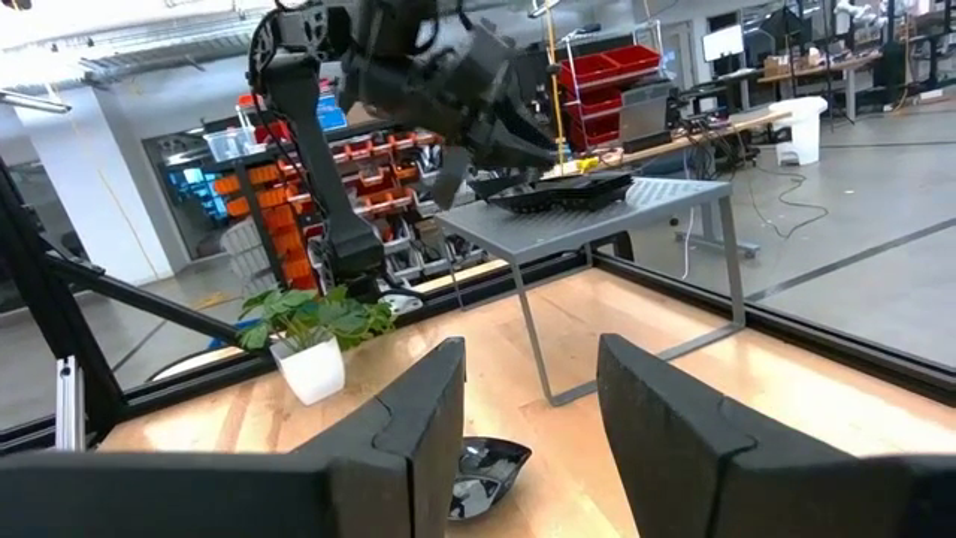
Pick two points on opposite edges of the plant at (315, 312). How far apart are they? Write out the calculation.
Physical size ≈ 6.0 cm
Edges: (315, 292), (317, 343)
Size in the image = √((317 - 315)² + (343 - 292)²) = 51 px
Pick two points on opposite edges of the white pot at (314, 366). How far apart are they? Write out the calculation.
Physical size ≈ 6.3 cm
Edges: (285, 378), (339, 352)
Size in the image = √((339 - 285)² + (378 - 352)²) = 60 px
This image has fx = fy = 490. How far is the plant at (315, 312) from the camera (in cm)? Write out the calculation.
Depth = focal length × physical size / size in the image = 490 × 6.0 / 51 = 57.6 cm
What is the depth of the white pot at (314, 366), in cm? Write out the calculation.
Depth = focal length × physical size / size in the image = 490 × 6.3 / 60 = 51.5 cm
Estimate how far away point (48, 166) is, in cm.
382.2
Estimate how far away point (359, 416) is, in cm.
6.8
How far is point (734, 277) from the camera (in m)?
0.478
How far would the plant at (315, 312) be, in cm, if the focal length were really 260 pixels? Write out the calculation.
Depth = focal length × physical size / size in the image = 260 × 6.0 / 51 = 30.6 cm
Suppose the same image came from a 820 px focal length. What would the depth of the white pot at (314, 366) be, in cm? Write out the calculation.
Depth = focal length × physical size / size in the image = 820 × 6.3 / 60 = 86.1 cm
